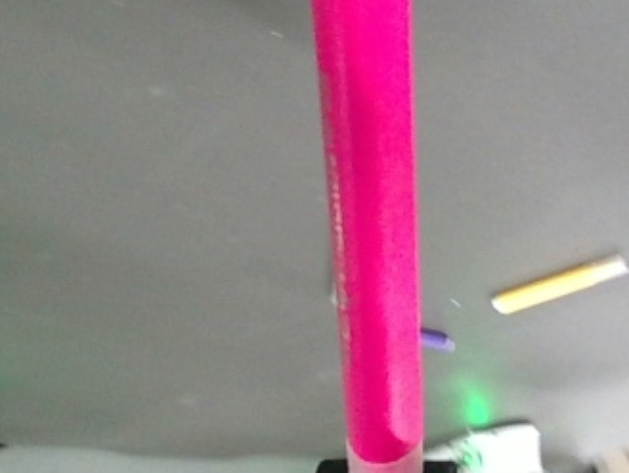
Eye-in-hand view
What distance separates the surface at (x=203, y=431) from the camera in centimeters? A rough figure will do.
Approx. 93cm.
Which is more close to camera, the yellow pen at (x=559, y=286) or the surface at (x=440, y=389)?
The yellow pen at (x=559, y=286).
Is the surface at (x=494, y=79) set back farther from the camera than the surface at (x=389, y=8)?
Yes.
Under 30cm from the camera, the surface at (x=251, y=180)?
No.
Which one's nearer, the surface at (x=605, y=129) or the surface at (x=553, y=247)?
The surface at (x=605, y=129).
